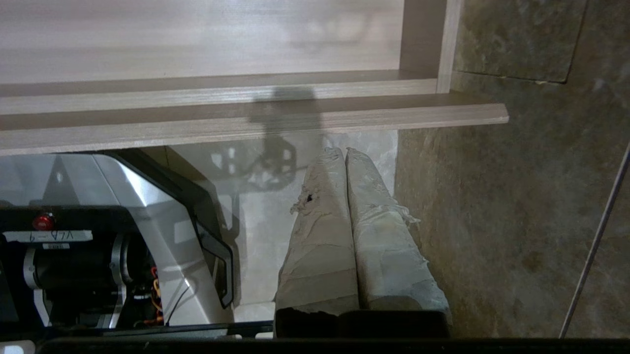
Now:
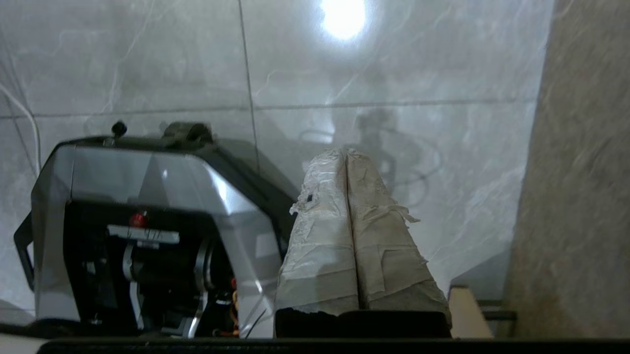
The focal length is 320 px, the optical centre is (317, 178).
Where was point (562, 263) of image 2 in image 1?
[423, 219]
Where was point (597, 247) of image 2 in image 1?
[440, 203]
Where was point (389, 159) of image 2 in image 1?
[290, 148]
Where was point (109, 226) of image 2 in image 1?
[5, 233]
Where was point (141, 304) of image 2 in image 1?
[50, 310]
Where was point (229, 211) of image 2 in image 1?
[145, 203]
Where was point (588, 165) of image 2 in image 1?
[432, 144]
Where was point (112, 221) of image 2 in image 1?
[9, 228]
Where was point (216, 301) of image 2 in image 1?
[134, 296]
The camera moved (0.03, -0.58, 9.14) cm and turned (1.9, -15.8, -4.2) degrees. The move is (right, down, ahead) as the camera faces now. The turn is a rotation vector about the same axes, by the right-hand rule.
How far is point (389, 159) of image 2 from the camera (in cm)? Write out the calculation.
Same point in image 1: (290, 148)
Lens distortion: small
Corrected for the turn = (290, 148) rotated by (-1.9, 15.8, 4.2) degrees = (381, 160)
Disparity in x = 381 - 389 = -8 px, too small to triangulate
Estimated depth: about 68.4 cm
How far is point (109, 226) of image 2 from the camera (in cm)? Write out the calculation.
Same point in image 1: (5, 233)
Lens distortion: small
Corrected for the turn = (5, 233) rotated by (-1.9, 15.8, 4.2) degrees = (140, 217)
Disparity in x = 140 - 109 = 31 px
Pixels from centre = 140 - 317 = -177 px
Depth = (focal length * move right - pixels from centre * move ahead) / disparity = (320 * 0.03 - (-177) * 9.14) / 31 = (9.6 - (-1617.78)) / 31 = 1627.38 / 31 = 52.5 cm
